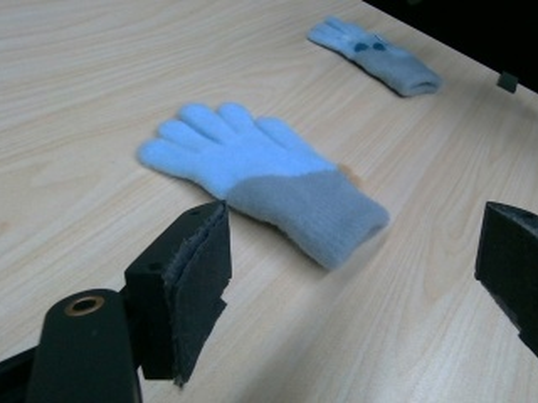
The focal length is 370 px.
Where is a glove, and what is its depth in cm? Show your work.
Position in the image: (239, 155)
Edges: (171, 119), (373, 233)
Apparent span = sqrt((373 - 171)^2 + (233 - 119)^2) = 232 px
Real span ≈ 13.3 cm
Distance = focal length * real span / apparent span = 370 * 13.3 / 232 = 21.2 cm
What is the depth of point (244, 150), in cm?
20.6
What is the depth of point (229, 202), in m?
0.18
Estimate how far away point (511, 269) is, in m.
0.09
